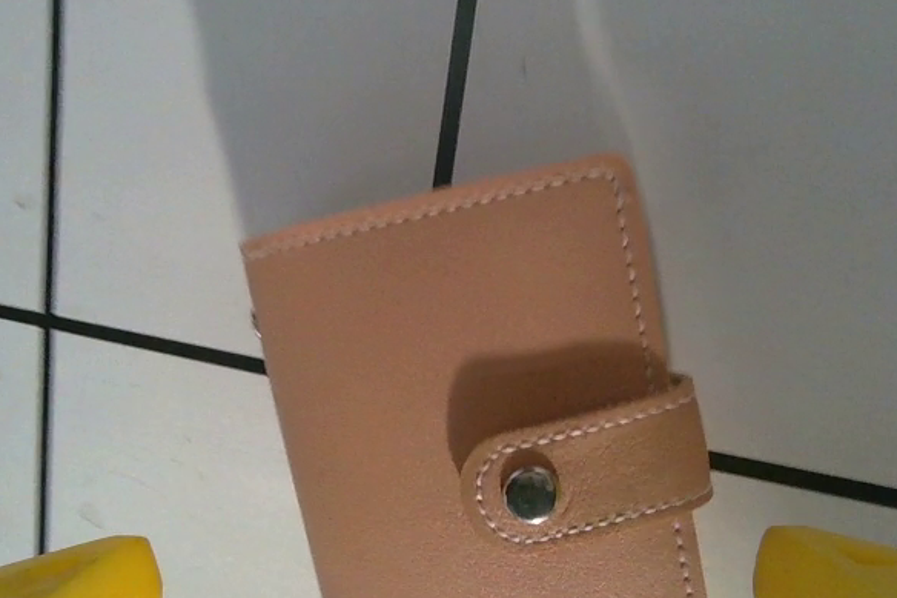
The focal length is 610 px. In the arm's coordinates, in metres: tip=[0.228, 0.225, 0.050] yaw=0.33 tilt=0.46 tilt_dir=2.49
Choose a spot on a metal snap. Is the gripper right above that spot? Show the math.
Metal snap: pixel (529, 488)
Spot straight below the gripper: (473, 528)
Error right in the image ≈ 0.011 m
Error up in the image ≈ 0.009 m
Image right, in the arm's axes = (cos(yaw), sin(yaw)) = (cos(0.33), sin(0.33)) = (0.946, 0.324)
Image up, in the arm's axes = (-sin(yaw), cos(yaw)) = (-0.324, 0.946)
Move = error right * image right + error up * image up = 0.011 * (0.946, 0.324) + 0.009 * (-0.324, 0.946) = (0.007, 0.012) m
New position = tip + move = (0.228, 0.225) + (0.007, 0.012) = (0.235, 0.237) m
Distance to move = sqrt(0.007^2 + 0.012^2) = 0.014 m
Lined up (within 0.02 m)? 0.014 < 0.02, so yes
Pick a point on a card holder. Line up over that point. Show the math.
Card holder: pixel (492, 431)
Spot straight below the gripper: (473, 528)
Error right in the image ≈ 0.004 m
Error up in the image ≈ 0.018 m
Image right, in the arm's axes = (cos(yaw), sin(yaw)) = (cos(0.33), sin(0.33)) = (0.946, 0.324)
Image up, in the arm's axes = (-sin(yaw), cos(yaw)) = (-0.324, 0.946)
Move = error right * image right + error up * image up = 0.004 * (0.946, 0.324) + 0.018 * (-0.324, 0.946) = (-0.002, 0.018) m
New position = tip + move = (0.228, 0.225) + (-0.002, 0.018) = (0.226, 0.243) m
Distance to move = sqrt((-0.002)^2 + 0.018^2) = 0.018 m
Lined up already (within 0.02 m)? 0.018 < 0.02, so yes
